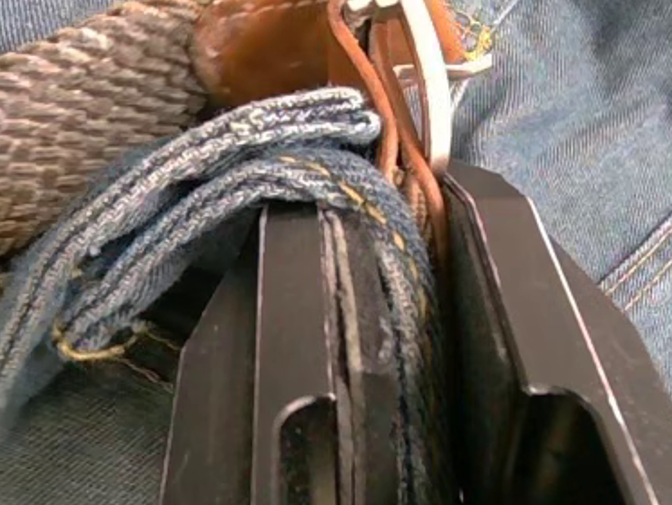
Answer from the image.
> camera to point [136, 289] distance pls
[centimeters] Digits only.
7.5
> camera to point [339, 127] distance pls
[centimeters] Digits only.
8.0
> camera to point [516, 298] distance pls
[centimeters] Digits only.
6.4
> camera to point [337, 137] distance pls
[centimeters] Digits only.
8.1
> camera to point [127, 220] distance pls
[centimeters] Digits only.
7.3
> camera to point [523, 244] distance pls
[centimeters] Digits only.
7.0
